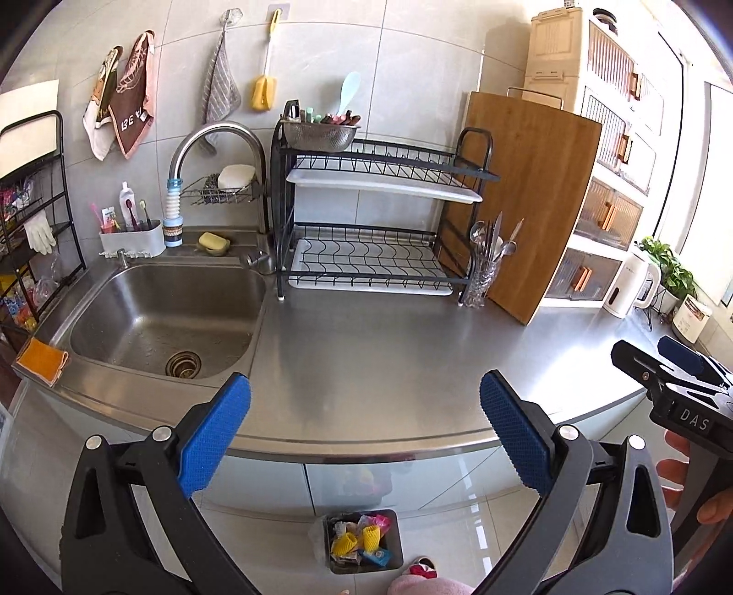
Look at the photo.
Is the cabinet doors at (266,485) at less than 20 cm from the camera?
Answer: Nope.
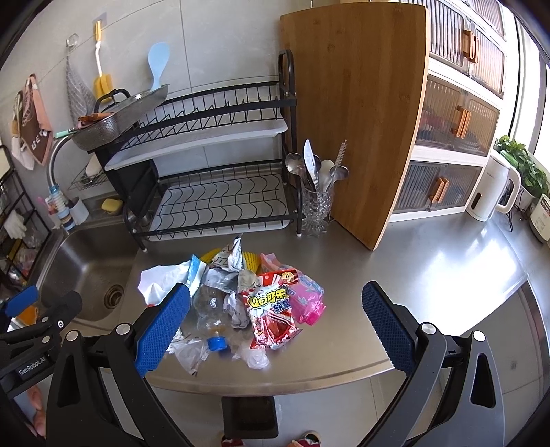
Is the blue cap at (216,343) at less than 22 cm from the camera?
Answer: Nope.
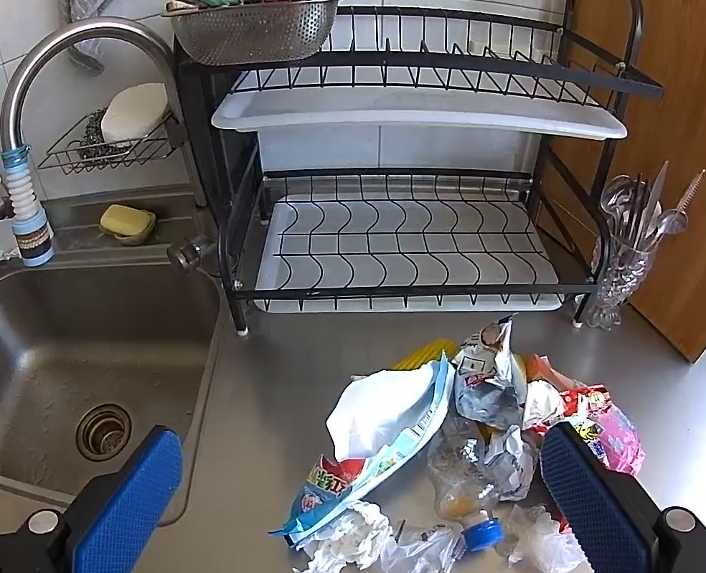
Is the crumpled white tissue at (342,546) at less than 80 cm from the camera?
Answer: Yep.
